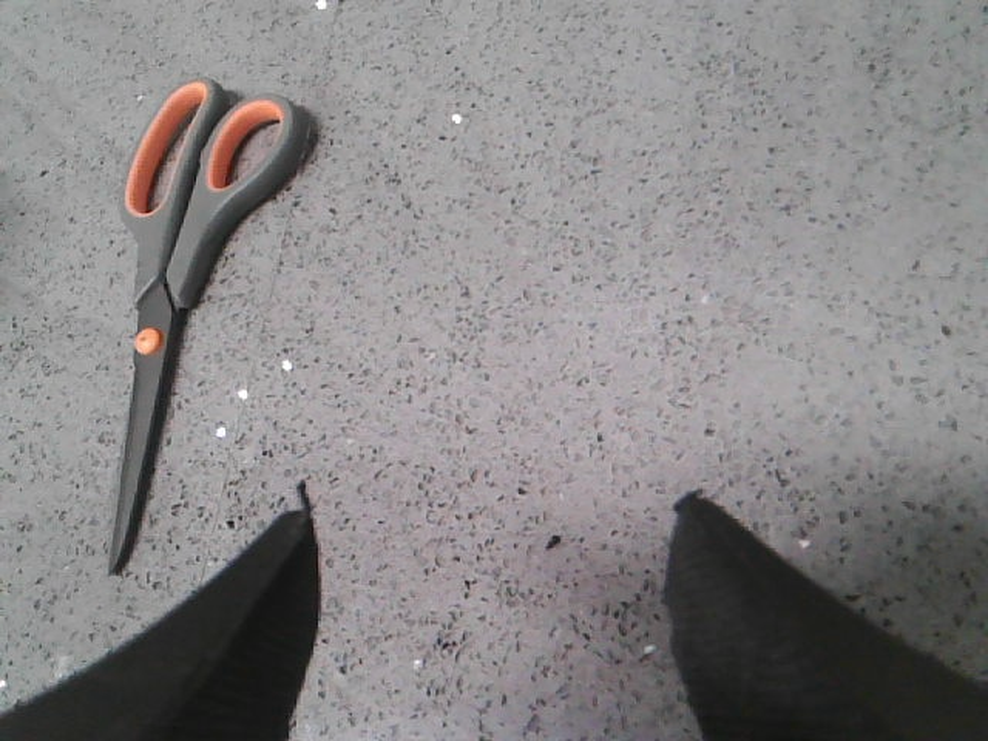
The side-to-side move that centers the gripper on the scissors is 120 millimeters left.
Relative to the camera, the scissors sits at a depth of 294 millimeters.
